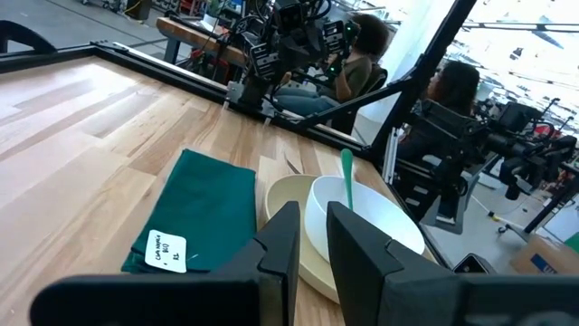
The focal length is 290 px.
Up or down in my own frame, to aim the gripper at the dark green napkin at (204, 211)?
For pointing at the dark green napkin at (204, 211), the required vertical shift in the tool frame is down.
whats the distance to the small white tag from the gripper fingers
Distance is 8.3 inches.
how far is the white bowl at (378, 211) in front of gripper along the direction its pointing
11.6 inches in the pointing direction.
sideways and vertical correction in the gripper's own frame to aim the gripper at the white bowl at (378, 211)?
In the end effector's frame, pointing the fingers straight at the white bowl at (378, 211) calls for a shift of 4.7 inches to the right and 6.3 inches down.
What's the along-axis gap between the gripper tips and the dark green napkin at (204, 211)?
The dark green napkin at (204, 211) is 8.1 inches ahead.
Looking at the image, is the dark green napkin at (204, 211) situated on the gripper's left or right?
For the dark green napkin at (204, 211), it's left.
